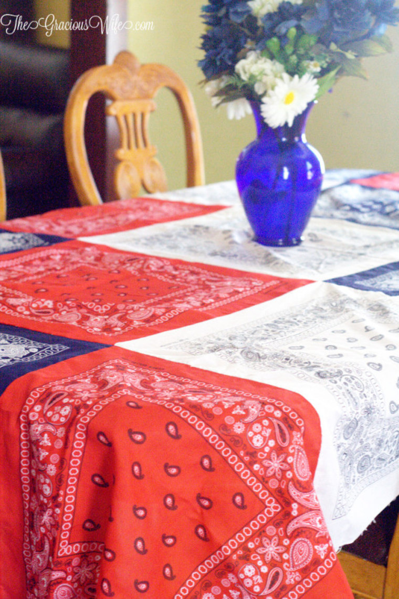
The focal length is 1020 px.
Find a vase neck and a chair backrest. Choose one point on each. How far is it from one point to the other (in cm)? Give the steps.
Vase neck: pixel (284, 128), depth ≈ 152.6 cm
Chair backrest: pixel (131, 126), depth ≈ 202.5 cm
Offset across the image ≈ 27.7 cm
Depth offset = 202.5 - 152.6 = 49.9 cm
Straight-line distance = √(offset across the image² + depth offset²) = √(27.7² + 49.9²) = 57.1 cm
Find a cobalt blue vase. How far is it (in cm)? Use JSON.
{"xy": [279, 180], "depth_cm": 151.1}
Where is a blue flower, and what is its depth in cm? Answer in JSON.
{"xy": [221, 49], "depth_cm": 150.3}
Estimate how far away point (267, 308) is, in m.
1.26
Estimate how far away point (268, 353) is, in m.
1.13
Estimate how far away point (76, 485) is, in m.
0.99
